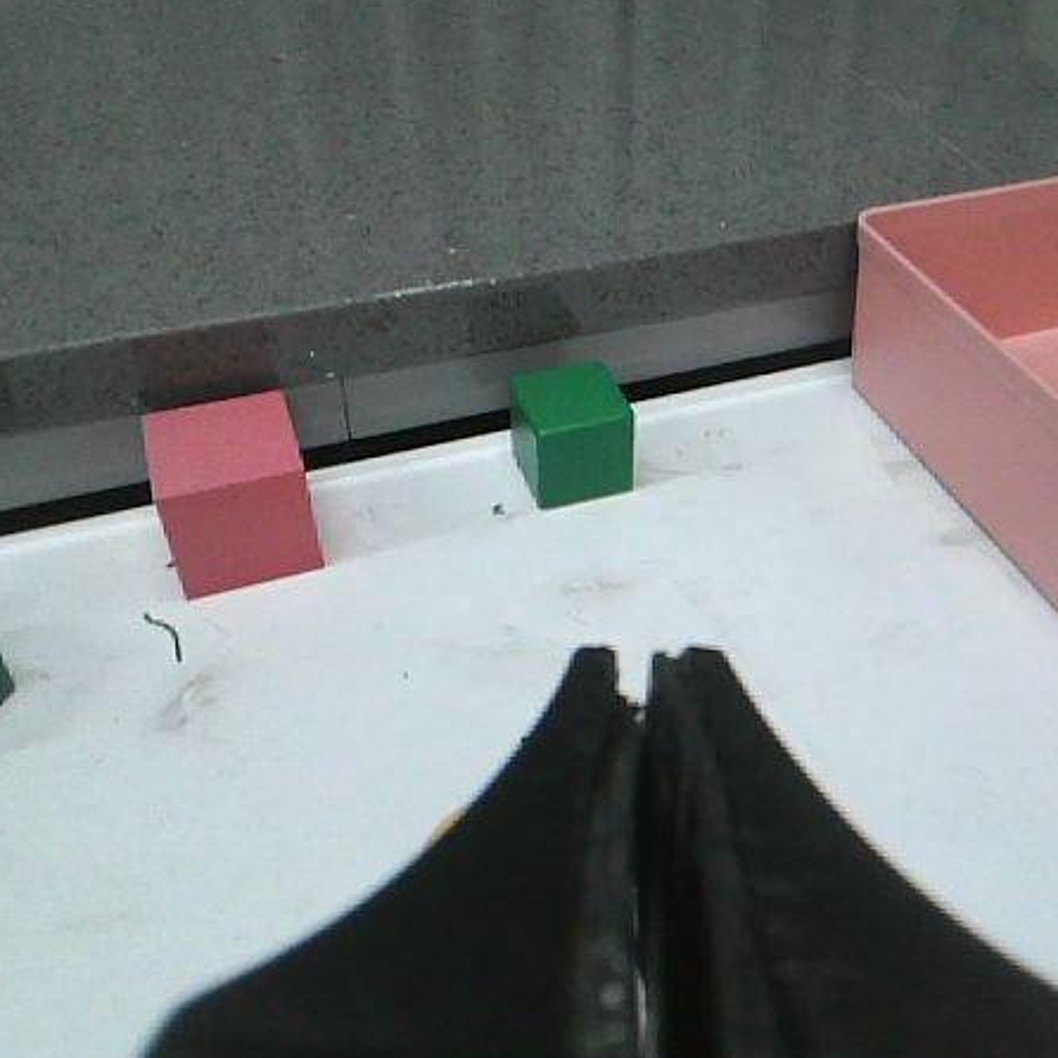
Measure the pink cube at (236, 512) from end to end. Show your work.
Physical size ~ 8.0 cm
Edges: (209, 404), (253, 581)
Size in the image = sqrt((253 - 209)**2 + (581 - 404)**2) = 182 px
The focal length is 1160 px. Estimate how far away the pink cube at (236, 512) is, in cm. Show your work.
Depth = focal length * physical size / size in the image = 1160 * 8.0 / 182 = 51.0 cm
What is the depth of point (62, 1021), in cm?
37.1
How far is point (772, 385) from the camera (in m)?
0.649
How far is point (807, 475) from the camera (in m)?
0.589
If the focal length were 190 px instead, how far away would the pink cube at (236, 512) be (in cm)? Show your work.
Depth = focal length * physical size / size in the image = 190 * 8.0 / 182 = 8.4 cm
